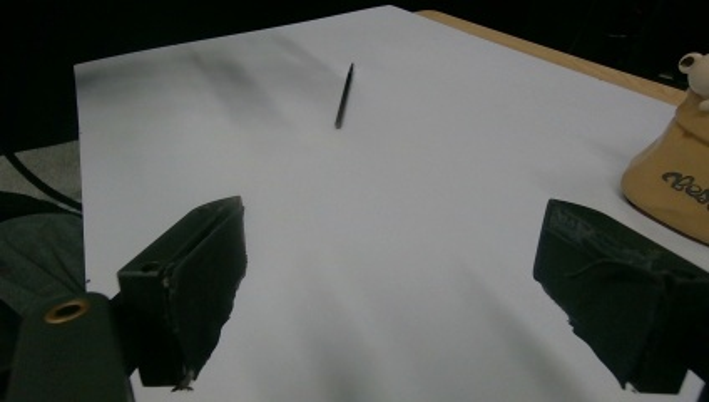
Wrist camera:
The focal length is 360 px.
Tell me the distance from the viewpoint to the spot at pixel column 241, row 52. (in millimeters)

About 487 mm from the camera.

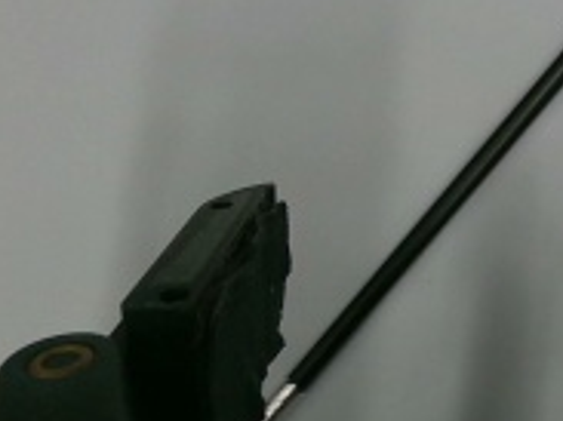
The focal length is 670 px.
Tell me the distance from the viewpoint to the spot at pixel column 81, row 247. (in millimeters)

About 187 mm from the camera.

